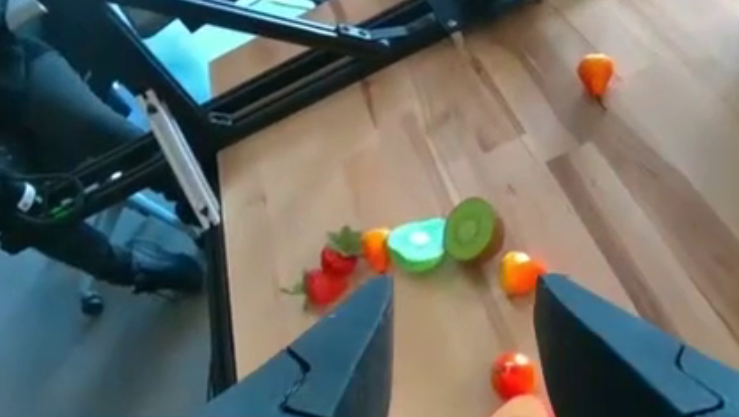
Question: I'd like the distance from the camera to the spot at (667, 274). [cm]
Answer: roughly 39.2 cm

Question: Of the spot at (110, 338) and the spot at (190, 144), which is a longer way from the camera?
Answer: the spot at (110, 338)

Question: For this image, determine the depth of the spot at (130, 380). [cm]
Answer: roughly 163.7 cm

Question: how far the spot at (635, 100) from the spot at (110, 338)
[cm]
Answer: roughly 168.5 cm

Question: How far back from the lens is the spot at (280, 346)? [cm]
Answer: roughly 49.2 cm

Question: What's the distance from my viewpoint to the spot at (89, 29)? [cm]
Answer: roughly 53.4 cm

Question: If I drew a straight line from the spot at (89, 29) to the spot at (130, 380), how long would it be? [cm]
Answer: roughly 133.4 cm

